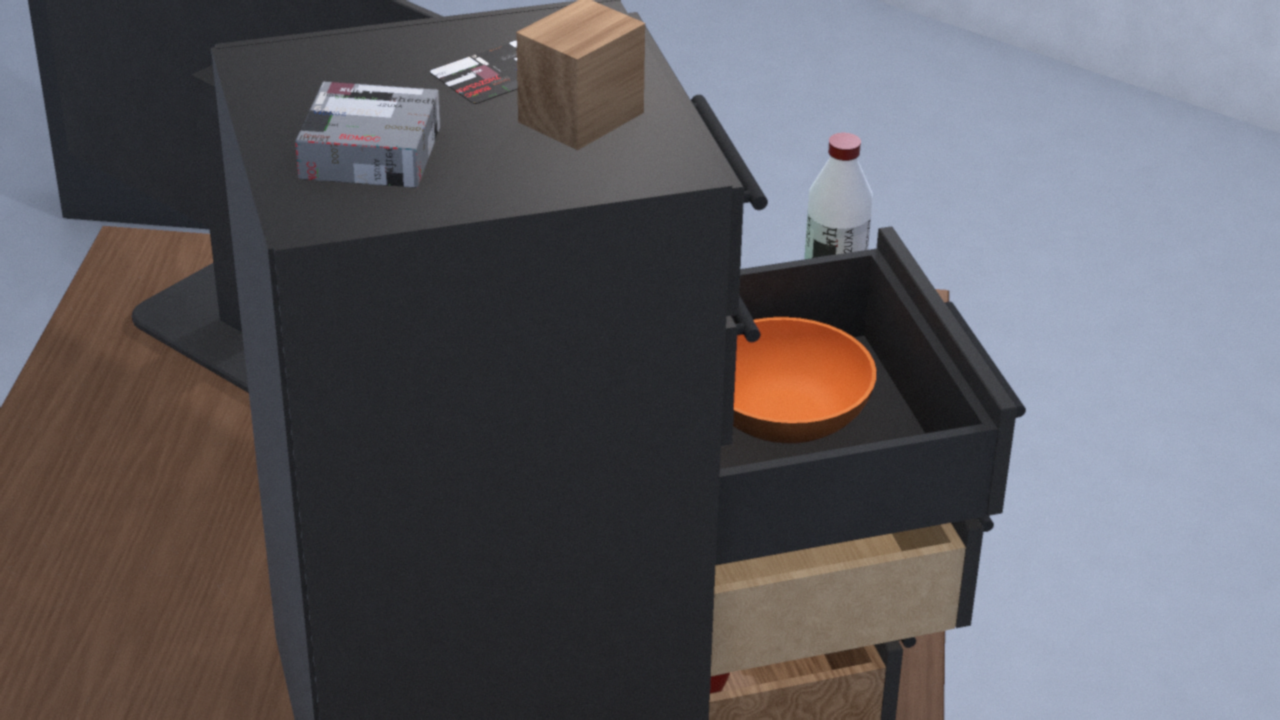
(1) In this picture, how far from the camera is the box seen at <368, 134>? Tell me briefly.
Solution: The box seen at <368, 134> sits 141 cm from the camera.
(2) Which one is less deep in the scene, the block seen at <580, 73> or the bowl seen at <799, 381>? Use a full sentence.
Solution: Comparing how far the block seen at <580, 73> and the bowl seen at <799, 381> are from the camera, the nearer is the block.
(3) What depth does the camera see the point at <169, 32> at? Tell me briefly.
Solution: The point at <169, 32> is at a depth of 210 cm.
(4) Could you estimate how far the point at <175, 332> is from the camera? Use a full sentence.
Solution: The z-distance from the camera to the point at <175, 332> is 220 cm.
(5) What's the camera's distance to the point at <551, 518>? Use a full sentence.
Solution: From the lens, the point at <551, 518> is about 154 cm away.
